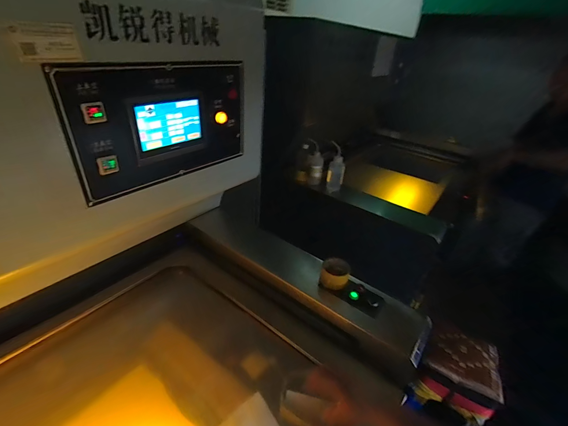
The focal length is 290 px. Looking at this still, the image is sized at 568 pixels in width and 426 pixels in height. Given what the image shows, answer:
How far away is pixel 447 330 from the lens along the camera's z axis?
51.36 inches

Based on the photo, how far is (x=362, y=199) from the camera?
1500mm

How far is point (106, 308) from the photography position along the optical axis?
90.1 centimetres

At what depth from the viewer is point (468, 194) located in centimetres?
181.4

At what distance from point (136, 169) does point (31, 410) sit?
0.672m

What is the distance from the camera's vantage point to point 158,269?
1.003 m

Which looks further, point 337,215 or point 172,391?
point 337,215

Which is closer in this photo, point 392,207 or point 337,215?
point 392,207

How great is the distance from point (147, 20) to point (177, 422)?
961 millimetres

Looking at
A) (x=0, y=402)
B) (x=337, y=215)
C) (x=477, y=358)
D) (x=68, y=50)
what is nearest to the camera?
(x=68, y=50)

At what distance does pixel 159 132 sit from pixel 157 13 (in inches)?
8.73

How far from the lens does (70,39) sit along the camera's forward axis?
453mm

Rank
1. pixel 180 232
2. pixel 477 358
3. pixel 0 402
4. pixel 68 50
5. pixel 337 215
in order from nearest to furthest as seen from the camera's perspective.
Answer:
pixel 68 50, pixel 0 402, pixel 180 232, pixel 477 358, pixel 337 215

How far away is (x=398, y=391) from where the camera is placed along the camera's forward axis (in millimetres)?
706

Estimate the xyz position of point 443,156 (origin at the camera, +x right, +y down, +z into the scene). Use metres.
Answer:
(1.329, -0.472, 2.385)

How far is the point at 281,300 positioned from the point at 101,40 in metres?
0.781

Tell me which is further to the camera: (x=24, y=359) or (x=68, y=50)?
(x=24, y=359)

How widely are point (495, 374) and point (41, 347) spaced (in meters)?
1.627

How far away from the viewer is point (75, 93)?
19.01 inches

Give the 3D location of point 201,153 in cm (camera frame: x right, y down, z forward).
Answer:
(-21.6, -15.6, 74.7)

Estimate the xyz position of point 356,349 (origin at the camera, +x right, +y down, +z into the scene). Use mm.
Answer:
(196, 372, 774)

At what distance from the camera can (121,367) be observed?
848 millimetres

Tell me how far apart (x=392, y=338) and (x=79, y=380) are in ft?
2.805
